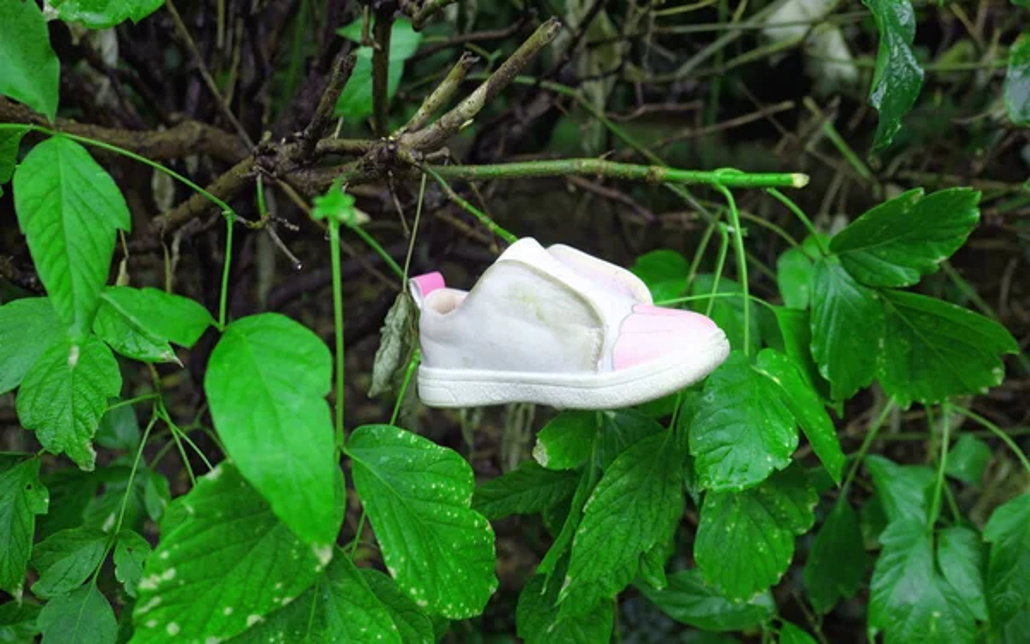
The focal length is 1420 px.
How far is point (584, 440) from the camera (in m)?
0.73
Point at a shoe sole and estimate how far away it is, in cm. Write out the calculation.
Location: (574, 383)
Edge pixels: (419, 397), (721, 363)
Span in the image = √((721 − 419)² + (397 − 363)²) = 304 px
Actual span ≈ 14.0 cm
Depth = focal length × actual span ÷ span in the image = 1420 × 14.0 ÷ 304 = 65.4 cm
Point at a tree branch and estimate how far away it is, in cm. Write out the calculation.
Location: (483, 91)
Edge pixels: (414, 150), (560, 23)
Span in the image = √((560 − 414)² + (150 − 23)²) = 194 px
Actual span ≈ 8.9 cm
Depth = focal length × actual span ÷ span in the image = 1420 × 8.9 ÷ 194 = 65.1 cm
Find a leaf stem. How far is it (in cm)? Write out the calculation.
Location: (339, 327)
Edge pixels: (335, 220), (342, 449)
Span in the image = √((342 − 335)² + (449 − 220)²) = 229 px
Actual span ≈ 9.2 cm
Depth = focal length × actual span ÷ span in the image = 1420 × 9.2 ÷ 229 = 57.0 cm
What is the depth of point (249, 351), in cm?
55.3
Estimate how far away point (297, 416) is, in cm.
53.6
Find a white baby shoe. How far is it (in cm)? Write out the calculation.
Location: (555, 335)
Edge pixels: (421, 328), (727, 342)
Span in the image = √((727 − 421)² + (342 − 328)²) = 306 px
Actual span ≈ 14.1 cm
Depth = focal length × actual span ÷ span in the image = 1420 × 14.1 ÷ 306 = 65.4 cm
